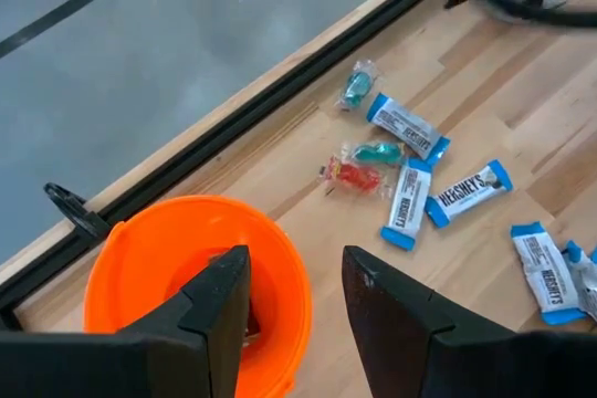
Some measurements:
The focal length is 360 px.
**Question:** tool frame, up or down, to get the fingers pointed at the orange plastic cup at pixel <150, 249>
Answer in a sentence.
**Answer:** To aim directly at the orange plastic cup at pixel <150, 249>, the end effector must shift, in its own frame, down.

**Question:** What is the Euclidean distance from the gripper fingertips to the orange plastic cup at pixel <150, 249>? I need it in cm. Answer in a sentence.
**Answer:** The fingertips are 18.4 cm from the orange plastic cup at pixel <150, 249>.

